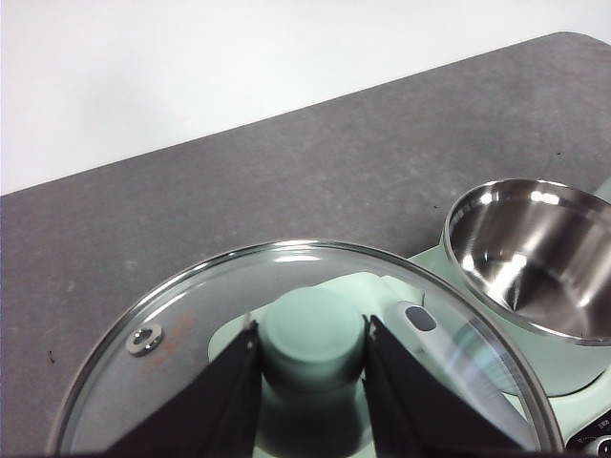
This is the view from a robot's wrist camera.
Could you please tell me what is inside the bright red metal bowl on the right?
The bowl is silver, not red, and it looks empty.
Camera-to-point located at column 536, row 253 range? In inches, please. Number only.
15.5
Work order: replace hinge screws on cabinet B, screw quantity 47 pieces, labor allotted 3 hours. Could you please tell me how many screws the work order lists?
47 pieces
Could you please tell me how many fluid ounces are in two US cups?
16 US fluid ounces
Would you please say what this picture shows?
It shows a close-up of a clear, round lid with a green knob, held between dark gripper fingers, with a shiny metal bowl and pale green objects on a dark gray table behind it.
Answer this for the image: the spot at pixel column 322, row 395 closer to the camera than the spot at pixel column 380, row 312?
yes
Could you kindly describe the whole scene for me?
A transparent lid with a metal rim and a rounded green knob fills the lower part of the view, with dark gripper fingers around the knob. Behind it, a shiny metal bowl sits on the right near some pale green pieces. They rest on a dark gray tabletop, with a plain white surface beyond its far edge.
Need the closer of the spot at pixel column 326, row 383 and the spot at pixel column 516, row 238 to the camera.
spot at pixel column 326, row 383
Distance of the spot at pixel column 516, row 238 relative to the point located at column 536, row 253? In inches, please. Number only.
0.9
